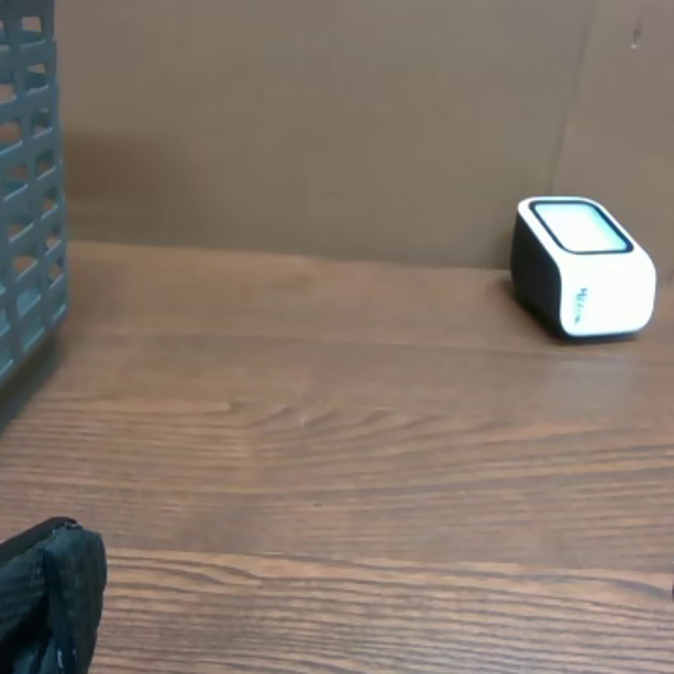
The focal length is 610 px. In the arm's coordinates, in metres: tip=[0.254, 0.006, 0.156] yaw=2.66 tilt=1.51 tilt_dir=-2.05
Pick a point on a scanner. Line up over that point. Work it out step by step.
Scanner: at (581, 268)
Spot straight below the gripper: below the image
Gap right in the image: about 0.164 m
Gap up in the image: about 0.379 m
Image right, in the arm's axes = (cos(yaw), sin(yaw)) = (cos(2.66), sin(2.66)) = (-0.886, 0.463)
Image up, in the arm's axes = (-sin(yaw), cos(yaw)) = (-0.463, -0.886)
Move = gap right * image right + gap up * image up = 0.164 * (-0.886, 0.463) + 0.379 * (-0.463, -0.886) = (-0.321, -0.260) m
Target = tip + move = (0.254, 0.006) + (-0.321, -0.260) = (-0.067, -0.254) m
Distance to move = sqrt((-0.321)^2 + (-0.260)^2) = 0.413 m
Already lined up (within 0.02 m)? 0.413 >= 0.02, so no
